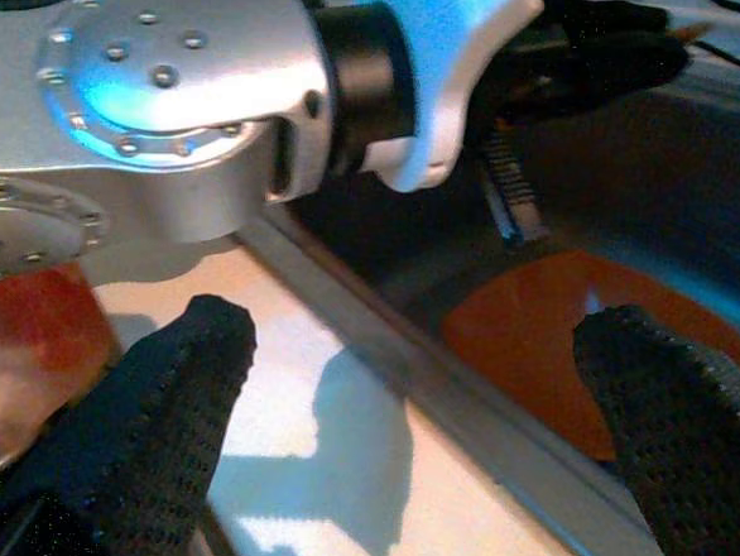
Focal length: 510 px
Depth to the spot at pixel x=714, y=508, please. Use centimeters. 6.6 centimeters
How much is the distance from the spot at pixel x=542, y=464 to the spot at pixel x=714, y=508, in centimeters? 9.1 centimeters
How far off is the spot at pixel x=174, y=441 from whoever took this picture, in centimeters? 6.9 centimeters
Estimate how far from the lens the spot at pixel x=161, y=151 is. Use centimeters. 11.5 centimeters
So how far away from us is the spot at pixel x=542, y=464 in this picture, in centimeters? 15.3 centimeters
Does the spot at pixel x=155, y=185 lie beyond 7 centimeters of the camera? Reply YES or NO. YES
